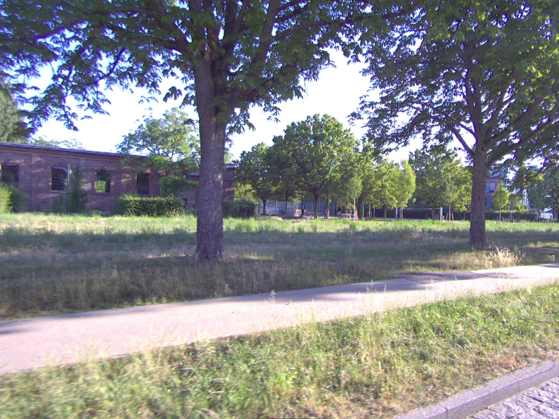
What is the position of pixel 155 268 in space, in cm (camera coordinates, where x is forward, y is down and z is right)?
(628, 103, -224)

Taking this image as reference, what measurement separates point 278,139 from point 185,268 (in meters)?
34.1

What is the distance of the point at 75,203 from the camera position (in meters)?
39.2

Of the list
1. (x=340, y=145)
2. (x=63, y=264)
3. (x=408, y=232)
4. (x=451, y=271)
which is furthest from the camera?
(x=340, y=145)

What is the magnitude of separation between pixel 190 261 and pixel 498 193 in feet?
163

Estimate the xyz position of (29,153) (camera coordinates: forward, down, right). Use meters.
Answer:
(37.29, -5.67, -26.32)

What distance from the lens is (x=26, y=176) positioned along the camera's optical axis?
37.1 metres

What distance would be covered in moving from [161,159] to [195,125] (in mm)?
32999

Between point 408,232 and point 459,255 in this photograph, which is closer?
point 459,255

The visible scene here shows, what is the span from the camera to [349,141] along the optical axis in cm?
3885

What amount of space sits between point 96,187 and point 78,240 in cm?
3334

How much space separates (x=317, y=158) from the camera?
132 ft

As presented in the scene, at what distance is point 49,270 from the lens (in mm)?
5831

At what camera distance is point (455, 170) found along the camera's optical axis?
46.9 meters

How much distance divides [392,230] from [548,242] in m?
6.49

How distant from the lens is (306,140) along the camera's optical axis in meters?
36.3

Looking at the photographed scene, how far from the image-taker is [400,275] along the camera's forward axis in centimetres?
734

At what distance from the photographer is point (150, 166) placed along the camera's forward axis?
42874 mm

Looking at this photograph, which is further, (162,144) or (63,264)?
(162,144)

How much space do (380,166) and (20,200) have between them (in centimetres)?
3603

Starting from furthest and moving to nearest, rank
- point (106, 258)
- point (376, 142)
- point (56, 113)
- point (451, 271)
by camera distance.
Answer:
point (376, 142) > point (56, 113) > point (451, 271) > point (106, 258)

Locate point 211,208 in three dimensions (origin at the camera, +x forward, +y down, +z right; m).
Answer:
(7.53, -0.01, -1.46)

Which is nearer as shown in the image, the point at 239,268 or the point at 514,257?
the point at 239,268
